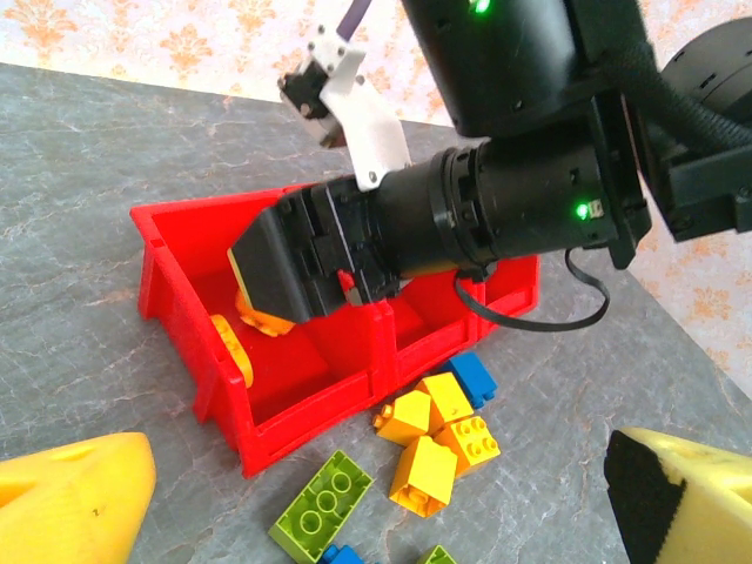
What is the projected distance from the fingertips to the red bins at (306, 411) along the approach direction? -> roughly 15.8 centimetres
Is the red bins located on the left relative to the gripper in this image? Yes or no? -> yes
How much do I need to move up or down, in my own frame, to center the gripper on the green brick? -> 17.2 centimetres down
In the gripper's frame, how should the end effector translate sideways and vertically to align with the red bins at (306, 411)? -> 4.4 centimetres left, 12.9 centimetres down
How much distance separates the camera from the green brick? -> roughly 27.9 centimetres
